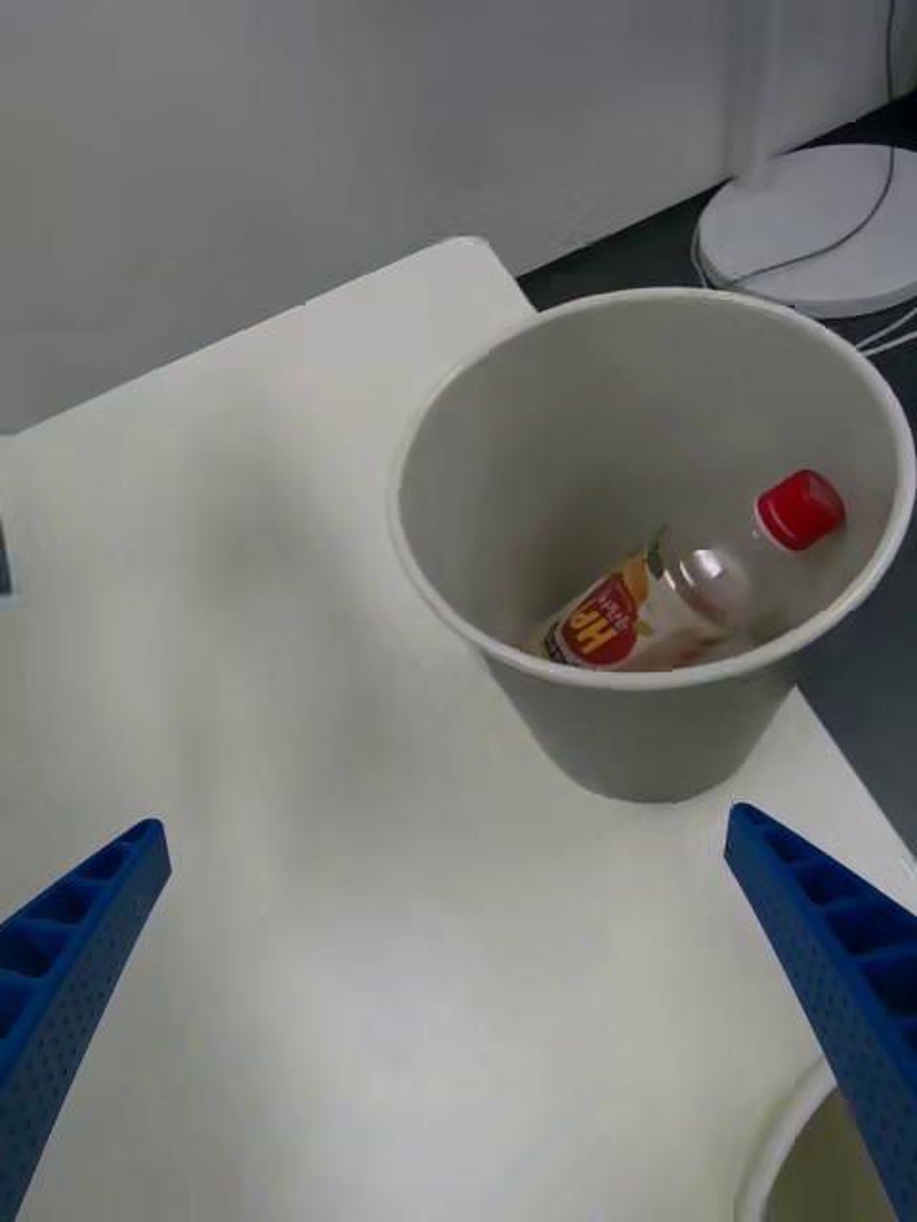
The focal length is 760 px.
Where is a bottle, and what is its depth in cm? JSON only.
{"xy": [686, 592], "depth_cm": 39.6}
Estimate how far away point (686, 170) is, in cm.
188.7
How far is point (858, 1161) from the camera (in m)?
0.342
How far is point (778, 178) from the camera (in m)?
1.836
